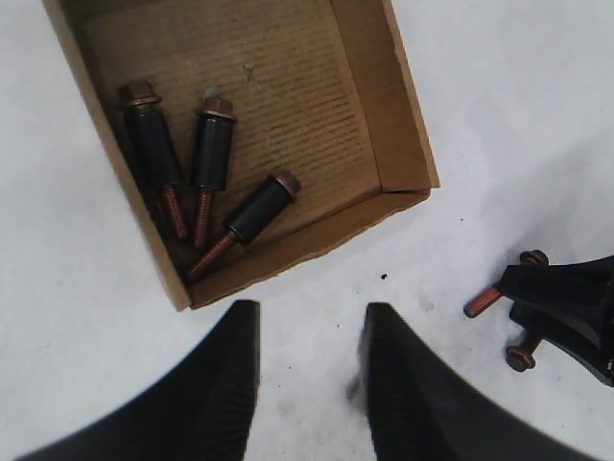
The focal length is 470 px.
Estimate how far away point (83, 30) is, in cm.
22.2
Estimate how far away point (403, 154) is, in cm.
27.2
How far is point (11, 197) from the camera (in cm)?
21.2
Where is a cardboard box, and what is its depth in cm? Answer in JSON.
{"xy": [393, 115], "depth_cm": 26.8}
